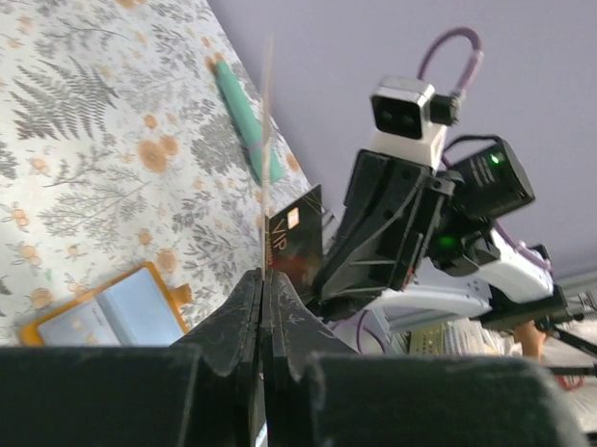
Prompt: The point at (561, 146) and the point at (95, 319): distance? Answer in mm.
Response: I get 747 mm.

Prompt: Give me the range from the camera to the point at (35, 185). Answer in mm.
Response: 382 mm, roughly.

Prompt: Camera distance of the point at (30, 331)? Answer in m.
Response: The camera is 0.33 m from the point at (30, 331).

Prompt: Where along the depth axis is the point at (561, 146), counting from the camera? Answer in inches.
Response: Depth: 28 in.

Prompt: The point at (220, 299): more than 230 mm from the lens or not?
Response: Yes.

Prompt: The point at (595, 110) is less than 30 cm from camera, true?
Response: No.

